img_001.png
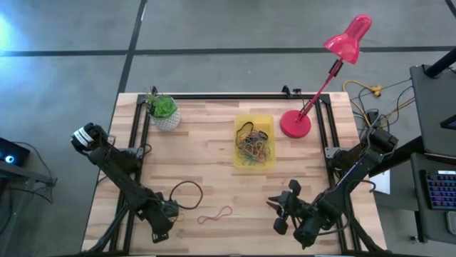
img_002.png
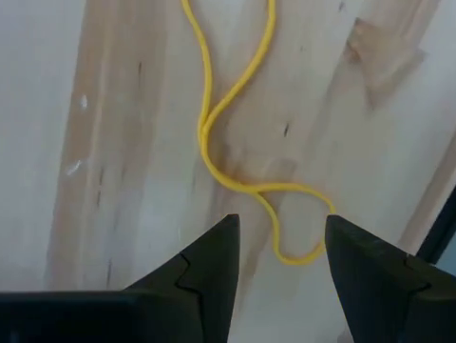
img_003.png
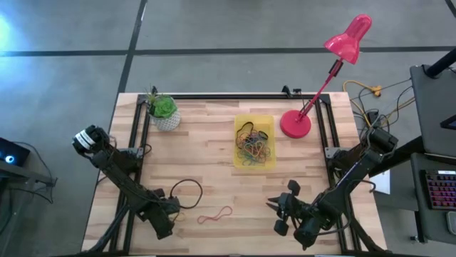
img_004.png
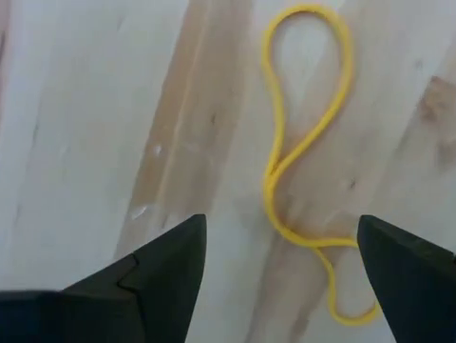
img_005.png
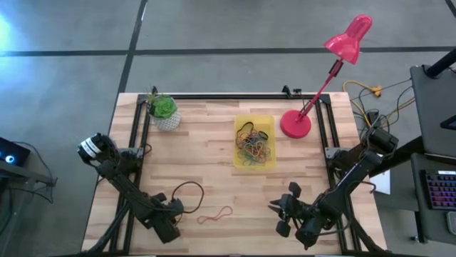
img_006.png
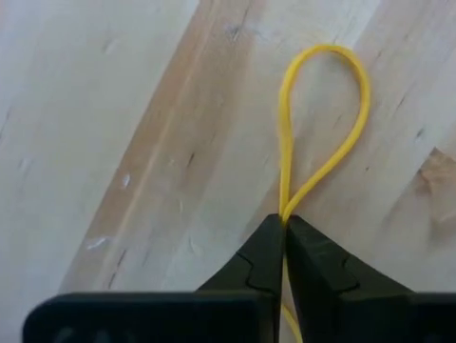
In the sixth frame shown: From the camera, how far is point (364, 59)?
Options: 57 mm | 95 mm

95 mm

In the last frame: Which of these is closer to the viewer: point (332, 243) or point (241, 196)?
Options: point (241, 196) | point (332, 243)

point (332, 243)

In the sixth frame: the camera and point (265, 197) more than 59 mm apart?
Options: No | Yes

Yes

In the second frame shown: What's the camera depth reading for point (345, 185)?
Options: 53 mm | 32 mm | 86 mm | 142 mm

142 mm

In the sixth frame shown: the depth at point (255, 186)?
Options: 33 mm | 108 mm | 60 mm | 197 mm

108 mm

